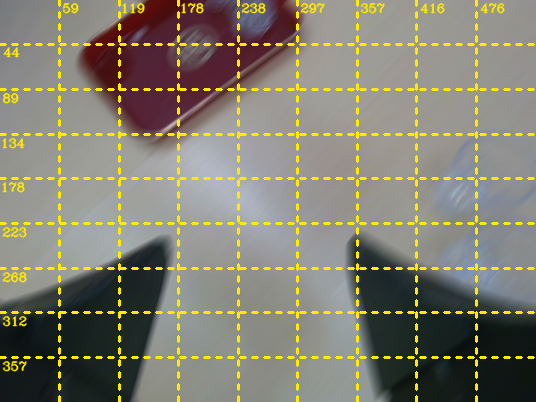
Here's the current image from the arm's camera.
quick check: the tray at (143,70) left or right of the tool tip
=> left
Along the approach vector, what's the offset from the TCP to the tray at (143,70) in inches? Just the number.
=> 11.8
